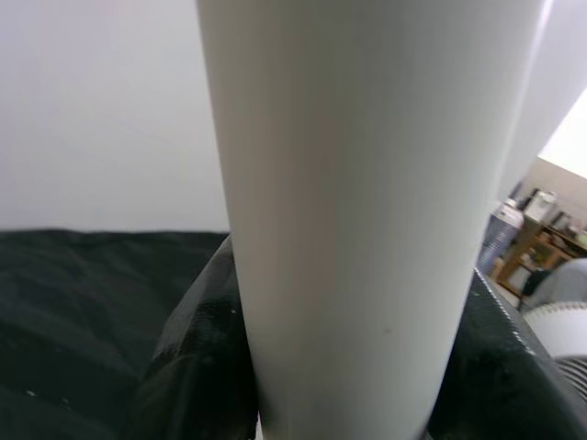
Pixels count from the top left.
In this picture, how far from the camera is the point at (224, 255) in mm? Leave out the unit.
77
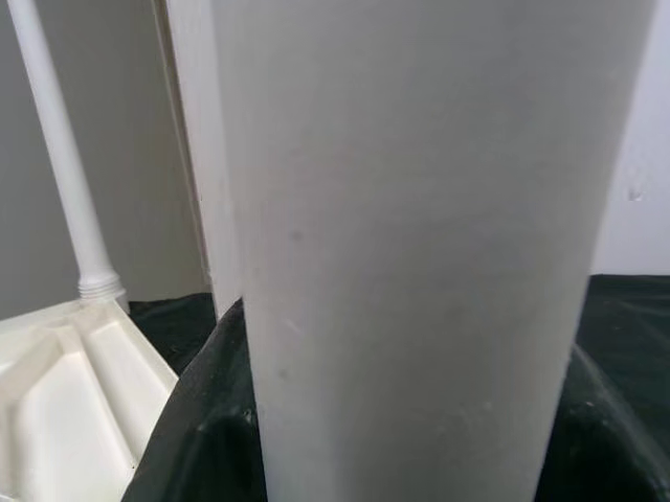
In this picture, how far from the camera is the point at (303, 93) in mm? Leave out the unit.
48
